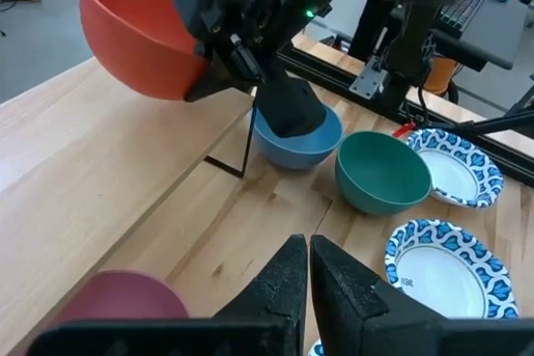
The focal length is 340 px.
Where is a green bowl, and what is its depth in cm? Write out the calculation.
Pixel: (382, 171)
Edge pixels: (335, 173), (429, 173)
Apparent size = 429 - 335 = 94 px
True size ~ 14.8 cm
Depth = focal length * true size / apparent size = 340 * 14.8 / 94 = 53.5 cm
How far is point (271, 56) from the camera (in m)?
0.256
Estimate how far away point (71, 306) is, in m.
0.310
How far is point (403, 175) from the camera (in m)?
0.539
